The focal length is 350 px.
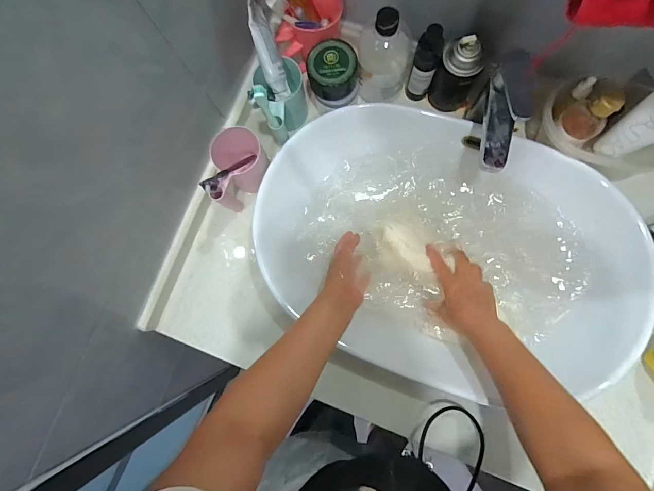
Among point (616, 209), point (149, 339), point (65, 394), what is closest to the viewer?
point (65, 394)

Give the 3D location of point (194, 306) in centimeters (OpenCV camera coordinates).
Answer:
(-22.1, 10.1, 58.2)

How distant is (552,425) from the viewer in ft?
1.131

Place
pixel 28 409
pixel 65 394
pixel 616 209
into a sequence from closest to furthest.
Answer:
1. pixel 28 409
2. pixel 65 394
3. pixel 616 209

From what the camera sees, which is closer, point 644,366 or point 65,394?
point 65,394

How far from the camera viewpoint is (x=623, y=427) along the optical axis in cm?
50.4

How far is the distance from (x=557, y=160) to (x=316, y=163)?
375mm

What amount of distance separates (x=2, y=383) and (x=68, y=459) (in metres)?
0.222

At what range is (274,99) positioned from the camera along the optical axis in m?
0.539

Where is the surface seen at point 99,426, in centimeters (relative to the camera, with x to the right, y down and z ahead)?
(-36.2, 28.8, 55.4)

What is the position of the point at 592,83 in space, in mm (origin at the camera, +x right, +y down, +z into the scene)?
(370, -226, 485)

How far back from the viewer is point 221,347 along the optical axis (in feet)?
1.879

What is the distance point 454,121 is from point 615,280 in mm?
337

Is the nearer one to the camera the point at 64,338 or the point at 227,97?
the point at 64,338

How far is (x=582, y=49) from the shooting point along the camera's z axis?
507mm

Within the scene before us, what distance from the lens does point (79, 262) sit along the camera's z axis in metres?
0.409

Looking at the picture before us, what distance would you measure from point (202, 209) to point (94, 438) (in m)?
0.403

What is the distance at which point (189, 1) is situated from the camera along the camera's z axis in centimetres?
41.1

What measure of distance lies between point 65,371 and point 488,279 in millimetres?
626

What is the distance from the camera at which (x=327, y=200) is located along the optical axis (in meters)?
0.603

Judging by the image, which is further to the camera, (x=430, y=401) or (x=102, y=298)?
(x=430, y=401)

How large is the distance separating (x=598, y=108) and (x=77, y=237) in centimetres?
65.6

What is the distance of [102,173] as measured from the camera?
1.318 ft
